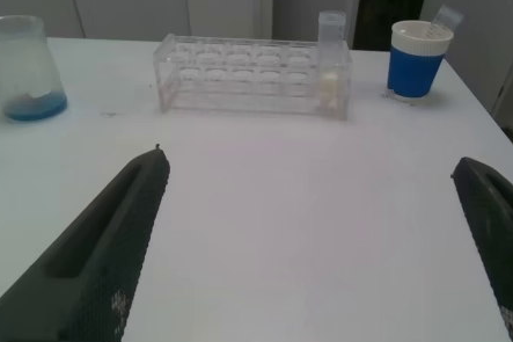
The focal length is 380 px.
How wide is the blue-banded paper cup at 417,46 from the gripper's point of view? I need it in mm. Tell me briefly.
For the blue-banded paper cup at 417,46, the width is 63mm.
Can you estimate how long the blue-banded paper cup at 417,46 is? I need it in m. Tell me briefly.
The longest side of the blue-banded paper cup at 417,46 is approximately 0.104m.
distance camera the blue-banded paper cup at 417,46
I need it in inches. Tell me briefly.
The range from the camera to the blue-banded paper cup at 417,46 is 18.4in.
